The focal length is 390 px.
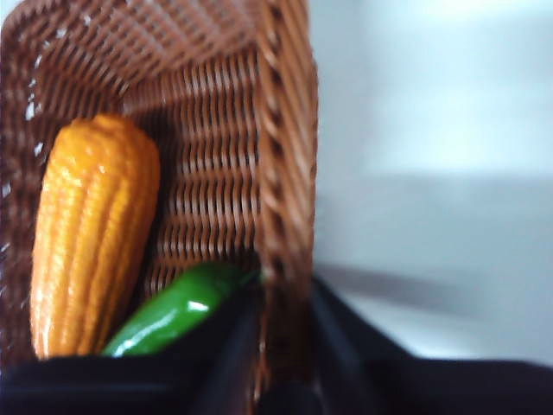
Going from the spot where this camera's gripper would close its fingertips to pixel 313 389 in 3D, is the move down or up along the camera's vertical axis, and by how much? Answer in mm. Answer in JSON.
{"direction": "down", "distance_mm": 19}

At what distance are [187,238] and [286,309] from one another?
10.9 cm

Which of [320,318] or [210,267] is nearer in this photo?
[320,318]

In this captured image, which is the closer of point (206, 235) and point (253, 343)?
point (253, 343)

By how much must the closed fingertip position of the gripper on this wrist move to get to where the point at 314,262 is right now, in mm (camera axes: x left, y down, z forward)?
(-13, -3, 59)

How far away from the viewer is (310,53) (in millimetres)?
116

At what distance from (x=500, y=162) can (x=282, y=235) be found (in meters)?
0.09

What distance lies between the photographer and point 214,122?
201 mm

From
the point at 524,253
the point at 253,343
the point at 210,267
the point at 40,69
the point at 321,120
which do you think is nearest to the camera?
the point at 253,343

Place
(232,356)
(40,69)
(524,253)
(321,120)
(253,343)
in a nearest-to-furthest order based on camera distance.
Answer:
(232,356) → (253,343) → (524,253) → (321,120) → (40,69)

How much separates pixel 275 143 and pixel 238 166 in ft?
0.28

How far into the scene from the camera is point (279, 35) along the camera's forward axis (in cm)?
10.8

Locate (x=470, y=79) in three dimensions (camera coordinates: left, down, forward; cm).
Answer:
(-7.4, -5.0, 15.5)

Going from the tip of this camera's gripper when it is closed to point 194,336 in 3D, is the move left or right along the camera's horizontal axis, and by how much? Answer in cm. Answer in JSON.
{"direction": "left", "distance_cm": 2.1}

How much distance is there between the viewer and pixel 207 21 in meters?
0.18

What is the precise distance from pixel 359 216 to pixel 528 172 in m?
0.07

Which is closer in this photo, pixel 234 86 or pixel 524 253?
pixel 524 253

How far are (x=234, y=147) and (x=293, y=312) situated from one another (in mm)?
107

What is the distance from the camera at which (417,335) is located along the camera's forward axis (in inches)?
6.23

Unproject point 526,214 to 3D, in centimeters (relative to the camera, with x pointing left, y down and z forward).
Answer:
(-8.8, 0.3, 14.3)

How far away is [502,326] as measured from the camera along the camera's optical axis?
0.473 ft

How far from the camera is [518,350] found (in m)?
0.14

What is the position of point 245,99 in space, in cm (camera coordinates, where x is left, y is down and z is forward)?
(1.9, -5.3, 19.3)

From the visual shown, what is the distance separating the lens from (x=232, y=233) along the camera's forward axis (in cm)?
18.9

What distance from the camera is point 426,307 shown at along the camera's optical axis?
157mm

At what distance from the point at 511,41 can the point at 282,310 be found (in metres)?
0.13

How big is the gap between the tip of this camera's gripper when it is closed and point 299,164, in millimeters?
44
